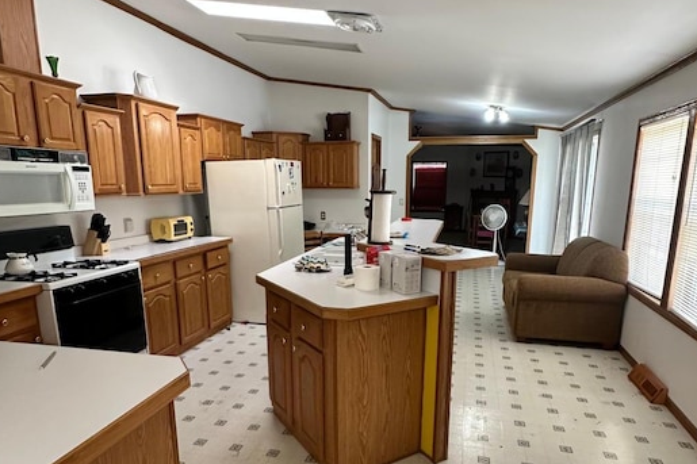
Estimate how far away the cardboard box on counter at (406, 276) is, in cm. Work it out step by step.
Endpoints: (406, 252), (406, 295)
Physical span ≈ 22.2 cm
Span in pixels = 295 − 252 = 43 px
Focal length ≈ 460 px
Depth = focal length × physical span ÷ span in pixels = 460 × 22.2 ÷ 43 = 237.5 cm
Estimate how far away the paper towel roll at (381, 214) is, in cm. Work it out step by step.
Endpoints: (381, 190), (379, 244)
Physical span ≈ 38.0 cm
Span in pixels = √((381 − 379)² + (244 − 190)²) = 54 px
Depth = focal length × physical span ÷ span in pixels = 460 × 38.0 ÷ 54 = 323.7 cm
